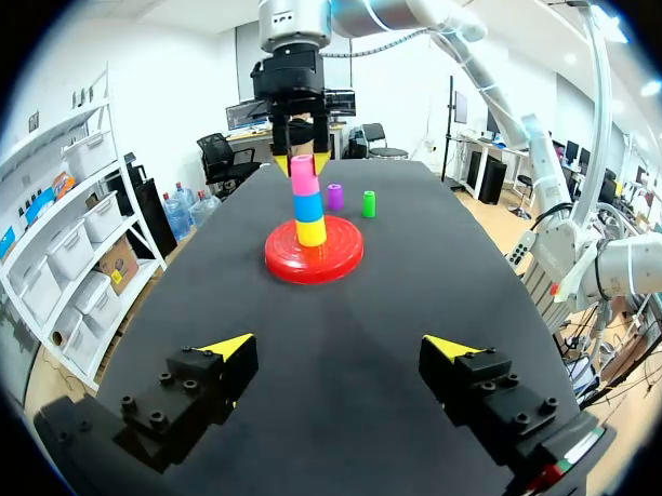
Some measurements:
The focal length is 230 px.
depth of the spot at pixel column 482, row 178
Answer in centimeters. Format: JSON Answer: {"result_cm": 207.2}
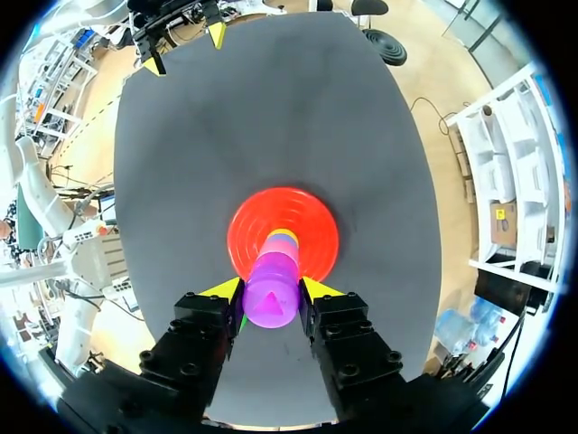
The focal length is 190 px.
depth of the spot at pixel column 420, row 249
Answer in centimeters. Format: JSON Answer: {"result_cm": 27.1}
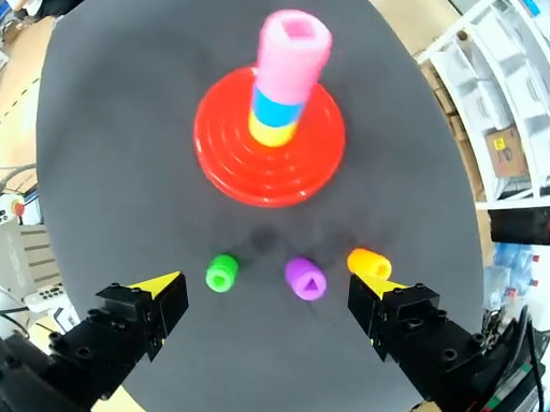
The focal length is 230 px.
depth of the spot at pixel column 175, row 235
Answer in centimeters. Format: JSON Answer: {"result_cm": 24.0}
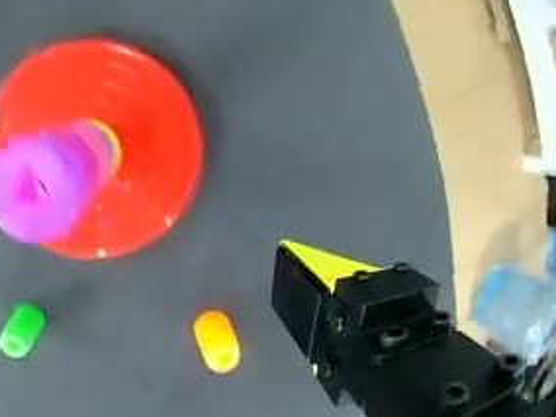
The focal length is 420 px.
depth of the spot at pixel column 8, row 278
Answer in centimeters. Format: JSON Answer: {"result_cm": 29.5}
